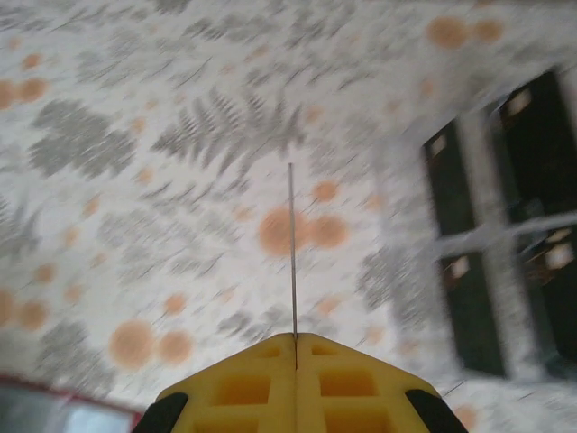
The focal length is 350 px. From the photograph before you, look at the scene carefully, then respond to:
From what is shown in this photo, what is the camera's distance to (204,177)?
1.146 ft

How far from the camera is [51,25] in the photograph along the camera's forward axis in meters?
0.411

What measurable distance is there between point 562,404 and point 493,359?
0.100 metres

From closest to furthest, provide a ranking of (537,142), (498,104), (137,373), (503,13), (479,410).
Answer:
(537,142)
(498,104)
(479,410)
(137,373)
(503,13)

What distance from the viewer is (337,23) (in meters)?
0.374

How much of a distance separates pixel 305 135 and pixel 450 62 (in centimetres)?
16.5

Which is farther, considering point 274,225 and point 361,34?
point 361,34

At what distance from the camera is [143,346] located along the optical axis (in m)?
0.318

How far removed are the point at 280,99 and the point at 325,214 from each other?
0.129 m

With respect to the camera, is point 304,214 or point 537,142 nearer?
point 537,142

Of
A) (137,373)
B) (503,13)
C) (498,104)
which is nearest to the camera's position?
(498,104)

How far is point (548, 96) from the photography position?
0.224 meters

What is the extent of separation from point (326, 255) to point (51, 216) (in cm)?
28.2

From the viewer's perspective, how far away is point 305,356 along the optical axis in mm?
76

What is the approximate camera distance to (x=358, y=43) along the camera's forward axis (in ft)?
1.201

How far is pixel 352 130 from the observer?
345 millimetres

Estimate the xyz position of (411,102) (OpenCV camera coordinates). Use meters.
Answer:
(0.119, -0.112, 0.346)

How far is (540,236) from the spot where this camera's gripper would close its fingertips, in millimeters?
208

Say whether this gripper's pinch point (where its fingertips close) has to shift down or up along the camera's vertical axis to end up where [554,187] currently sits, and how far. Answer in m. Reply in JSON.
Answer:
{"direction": "up", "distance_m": 0.054}

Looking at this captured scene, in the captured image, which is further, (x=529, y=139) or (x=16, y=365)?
(x=16, y=365)

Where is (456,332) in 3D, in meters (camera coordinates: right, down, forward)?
(0.125, 0.088, 0.264)

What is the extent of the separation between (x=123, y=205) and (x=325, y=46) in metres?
0.265

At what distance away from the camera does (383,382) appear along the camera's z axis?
0.065m

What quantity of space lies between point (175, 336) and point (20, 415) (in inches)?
5.98

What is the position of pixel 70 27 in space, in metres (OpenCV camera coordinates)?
(-0.258, -0.221, 0.408)

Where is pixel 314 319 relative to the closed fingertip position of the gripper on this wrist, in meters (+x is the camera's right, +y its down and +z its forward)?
(0.019, 0.055, 0.215)

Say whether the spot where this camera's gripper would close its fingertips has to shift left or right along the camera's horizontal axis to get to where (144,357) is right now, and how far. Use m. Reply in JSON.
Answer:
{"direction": "left", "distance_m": 0.133}
